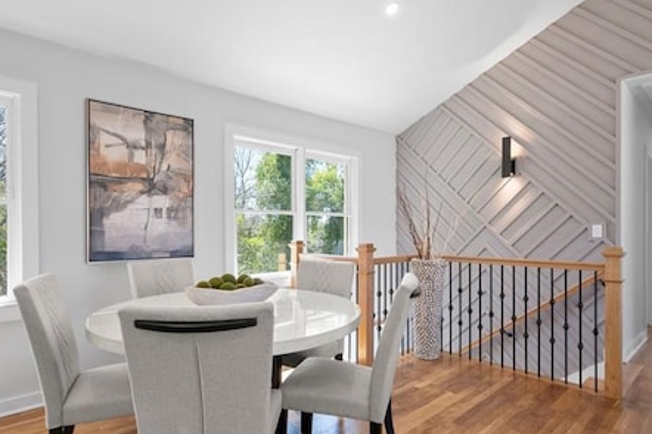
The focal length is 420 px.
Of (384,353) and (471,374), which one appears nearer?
(384,353)

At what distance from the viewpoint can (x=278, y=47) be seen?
3.53 m

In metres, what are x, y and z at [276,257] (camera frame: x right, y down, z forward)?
(-0.51, 0.42, 4.32)

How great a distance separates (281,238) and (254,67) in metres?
1.67

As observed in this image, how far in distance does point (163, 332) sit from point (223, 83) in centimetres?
297

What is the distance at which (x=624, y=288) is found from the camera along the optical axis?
12.5 ft

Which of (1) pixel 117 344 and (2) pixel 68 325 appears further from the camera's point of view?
(2) pixel 68 325

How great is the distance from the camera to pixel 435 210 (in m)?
5.22

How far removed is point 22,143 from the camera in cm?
271

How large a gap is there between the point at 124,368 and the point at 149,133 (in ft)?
6.37

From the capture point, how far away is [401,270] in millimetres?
5020

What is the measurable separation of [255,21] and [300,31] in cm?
38

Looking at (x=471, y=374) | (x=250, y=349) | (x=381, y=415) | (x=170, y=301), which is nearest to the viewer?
(x=250, y=349)

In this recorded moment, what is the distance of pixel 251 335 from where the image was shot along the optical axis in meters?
1.29

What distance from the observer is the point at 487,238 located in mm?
4689

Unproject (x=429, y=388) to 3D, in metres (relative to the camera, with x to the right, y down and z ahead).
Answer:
(0.75, 1.25, 3.02)

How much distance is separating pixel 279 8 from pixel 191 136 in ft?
4.05

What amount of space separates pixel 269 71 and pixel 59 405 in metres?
3.00

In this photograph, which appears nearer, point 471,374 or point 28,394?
point 28,394

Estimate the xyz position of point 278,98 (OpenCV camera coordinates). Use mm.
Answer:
(-475, -1157, 4228)

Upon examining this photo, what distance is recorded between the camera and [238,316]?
4.11 ft

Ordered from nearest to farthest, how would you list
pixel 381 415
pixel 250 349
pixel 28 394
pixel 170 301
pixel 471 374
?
pixel 250 349 < pixel 381 415 < pixel 170 301 < pixel 28 394 < pixel 471 374

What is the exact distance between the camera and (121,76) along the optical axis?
3201 mm
